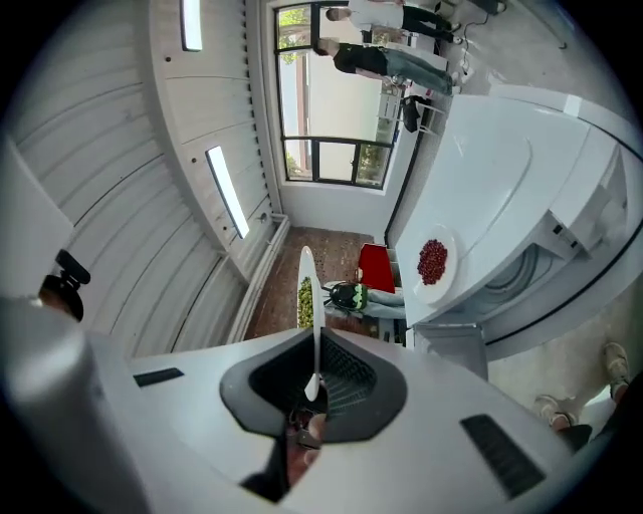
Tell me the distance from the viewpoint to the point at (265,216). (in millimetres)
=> Approximately 2438 millimetres.
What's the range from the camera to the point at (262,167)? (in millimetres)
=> Approximately 2775 millimetres.
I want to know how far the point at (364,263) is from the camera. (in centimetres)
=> Approximately 272.7 centimetres.
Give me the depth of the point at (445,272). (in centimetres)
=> Approximately 22.0 centimetres.
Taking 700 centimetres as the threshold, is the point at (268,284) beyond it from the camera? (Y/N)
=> N.
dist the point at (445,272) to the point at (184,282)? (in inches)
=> Approximately 89.1 inches.
